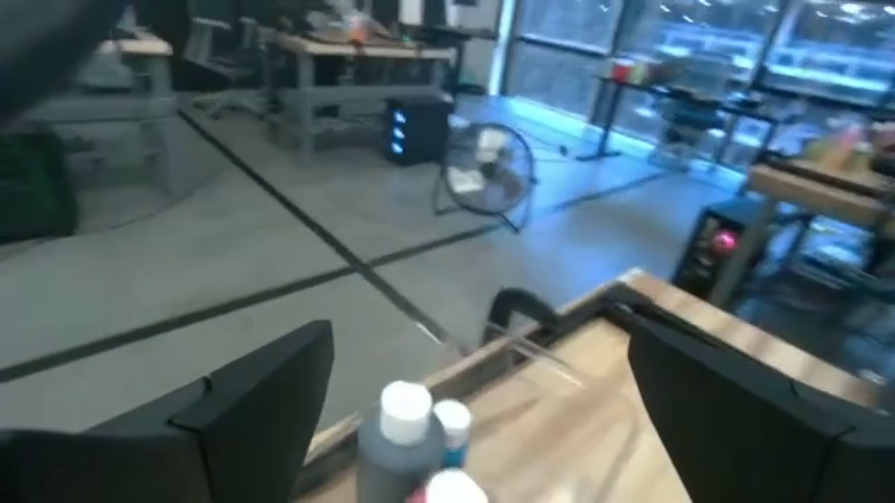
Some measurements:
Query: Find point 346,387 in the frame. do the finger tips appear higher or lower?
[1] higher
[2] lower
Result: [1]
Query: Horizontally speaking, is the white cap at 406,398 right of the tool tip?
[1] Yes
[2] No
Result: [2]
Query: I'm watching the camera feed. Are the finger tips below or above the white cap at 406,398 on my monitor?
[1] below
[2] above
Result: [2]
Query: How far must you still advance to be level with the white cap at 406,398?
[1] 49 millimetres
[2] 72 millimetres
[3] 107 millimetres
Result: [3]
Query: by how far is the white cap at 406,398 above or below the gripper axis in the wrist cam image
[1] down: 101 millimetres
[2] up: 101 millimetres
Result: [1]
